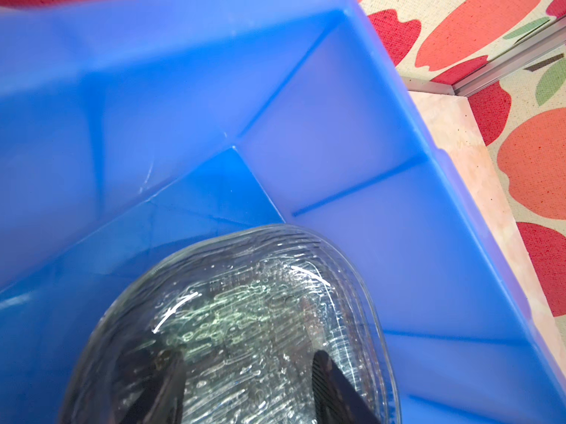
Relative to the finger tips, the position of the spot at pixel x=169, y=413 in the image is lower.
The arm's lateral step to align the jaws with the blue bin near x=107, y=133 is 0.033 m left.
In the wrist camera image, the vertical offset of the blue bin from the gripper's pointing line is 0.078 m up.
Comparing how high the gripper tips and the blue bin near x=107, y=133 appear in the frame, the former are lower.
